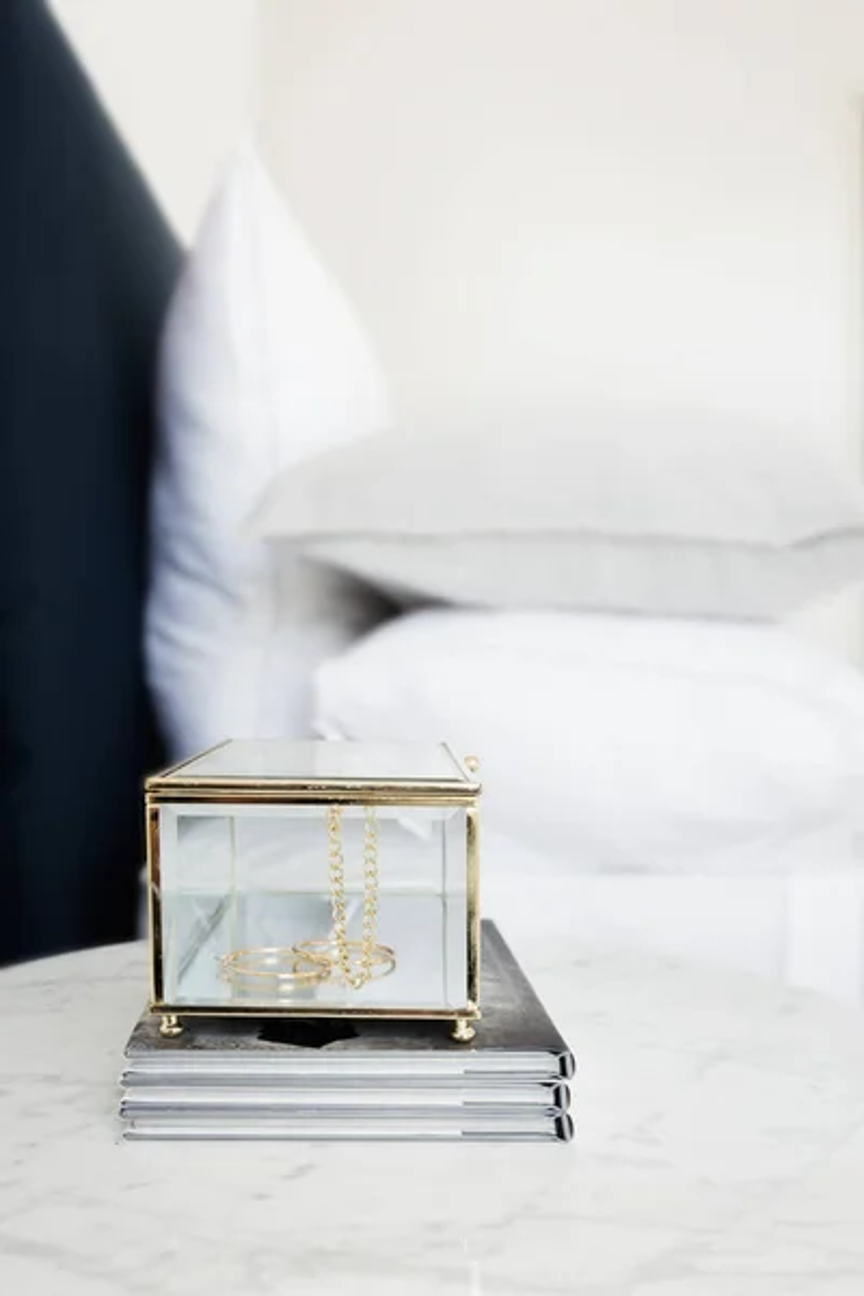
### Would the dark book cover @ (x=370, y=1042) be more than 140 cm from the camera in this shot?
Nope

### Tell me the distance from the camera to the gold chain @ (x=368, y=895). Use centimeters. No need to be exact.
67 cm

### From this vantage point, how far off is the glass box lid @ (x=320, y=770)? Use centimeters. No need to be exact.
66 cm

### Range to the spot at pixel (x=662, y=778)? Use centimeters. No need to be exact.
99 cm

